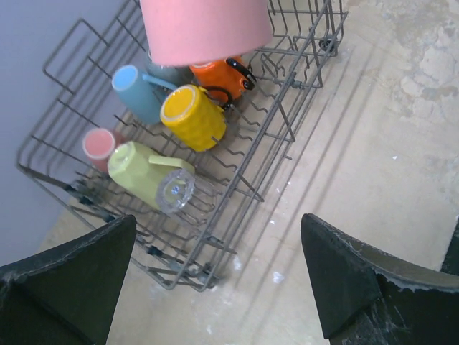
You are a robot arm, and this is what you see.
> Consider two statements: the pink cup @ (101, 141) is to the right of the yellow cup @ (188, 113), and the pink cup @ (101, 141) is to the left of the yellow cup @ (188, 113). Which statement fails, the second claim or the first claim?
the first claim
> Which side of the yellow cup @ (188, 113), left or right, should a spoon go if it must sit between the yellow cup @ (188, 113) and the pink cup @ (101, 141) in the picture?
left
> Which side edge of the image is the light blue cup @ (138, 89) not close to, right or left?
right
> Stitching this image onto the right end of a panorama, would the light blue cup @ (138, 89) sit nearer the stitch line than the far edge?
yes
